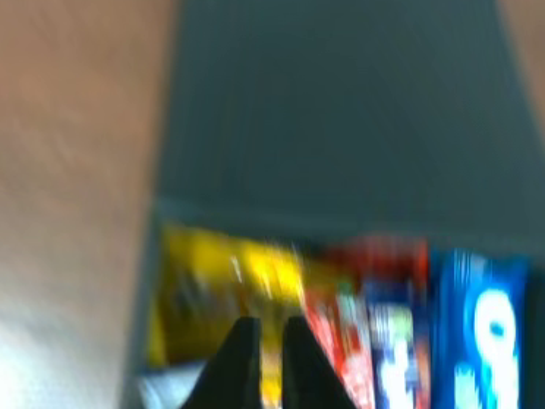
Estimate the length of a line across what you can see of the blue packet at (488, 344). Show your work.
Real size ≈ 4.0 cm
Edges: (433, 342), (521, 346)
Size in the image = √((521 − 433)² + (346 − 342)²) = 88 px
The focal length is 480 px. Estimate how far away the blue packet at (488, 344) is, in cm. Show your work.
Depth = focal length × real size ÷ size in the image = 480 × 4.0 ÷ 88 = 21.8 cm
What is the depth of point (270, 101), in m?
0.211
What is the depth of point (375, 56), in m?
0.244
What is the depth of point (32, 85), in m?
0.241
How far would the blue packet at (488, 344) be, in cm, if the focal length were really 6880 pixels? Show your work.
Depth = focal length × real size ÷ size in the image = 6880 × 4.0 ÷ 88 = 312.7 cm
